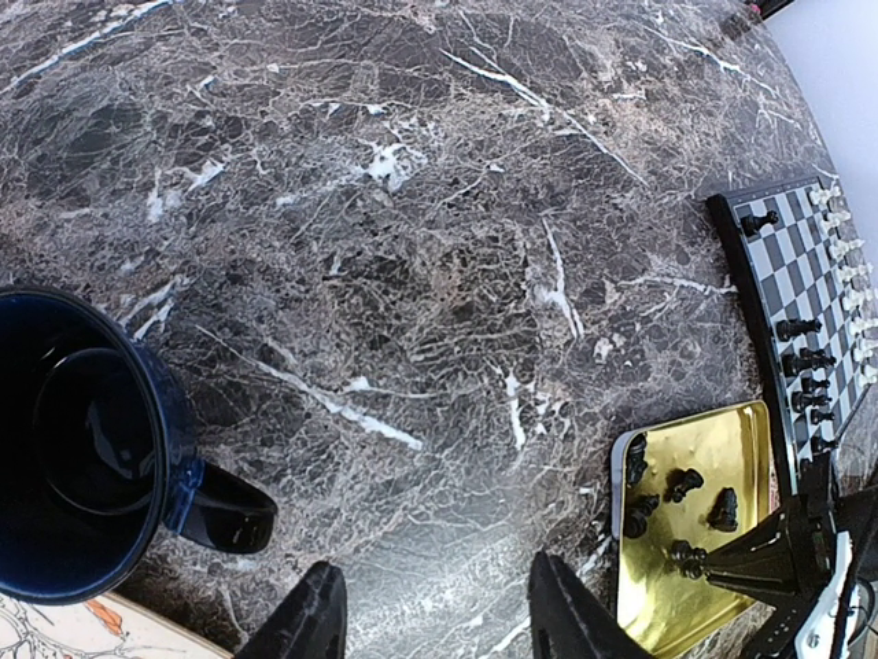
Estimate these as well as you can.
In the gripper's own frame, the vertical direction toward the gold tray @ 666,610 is down.
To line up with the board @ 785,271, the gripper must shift right.
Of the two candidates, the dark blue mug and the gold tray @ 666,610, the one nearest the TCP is the dark blue mug.
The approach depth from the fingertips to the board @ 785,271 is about 27 cm.
